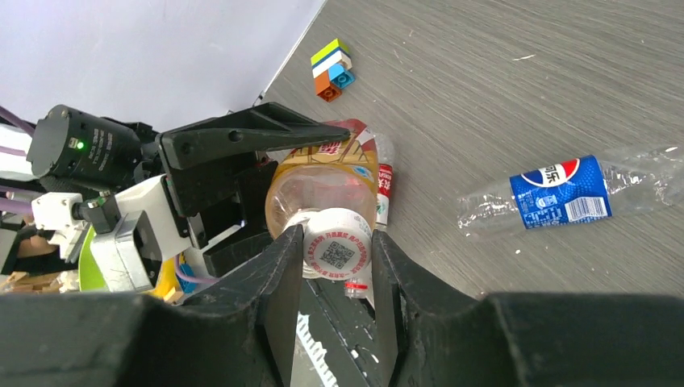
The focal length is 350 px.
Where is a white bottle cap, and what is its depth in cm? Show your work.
Position in the image: (338, 229)
Edges: (337, 208), (337, 279)
Apparent size = 279 - 208 = 71 px
Actual size ~ 2.9 cm
Depth = focal length * actual size / apparent size = 350 * 2.9 / 71 = 14.3 cm
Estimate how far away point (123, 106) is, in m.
0.698
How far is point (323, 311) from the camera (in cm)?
53.6
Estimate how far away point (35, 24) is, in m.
0.554
